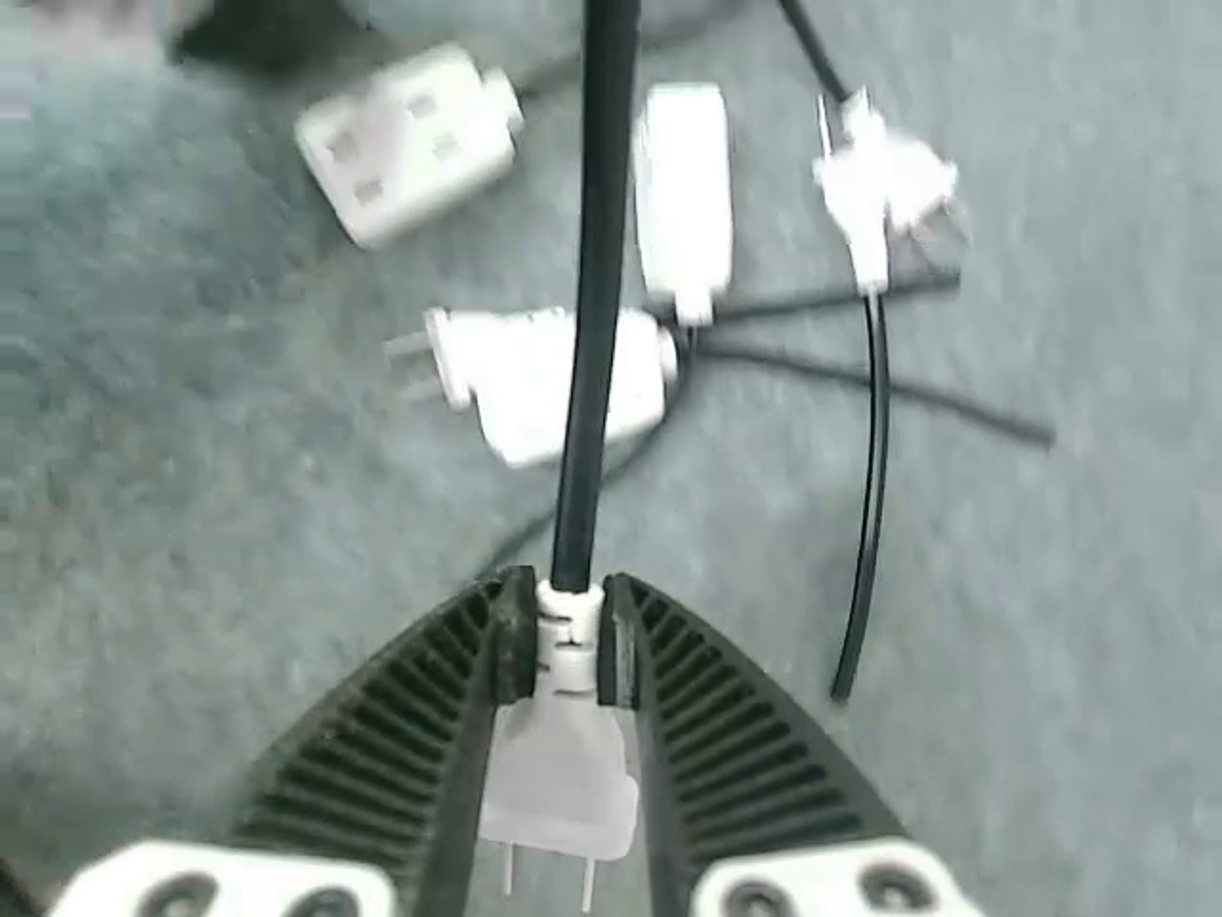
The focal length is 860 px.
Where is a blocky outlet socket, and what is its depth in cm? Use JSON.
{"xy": [411, 144], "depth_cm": 24.2}
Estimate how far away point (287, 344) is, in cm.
24.0
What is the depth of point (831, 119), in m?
0.280
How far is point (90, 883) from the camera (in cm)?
7.1
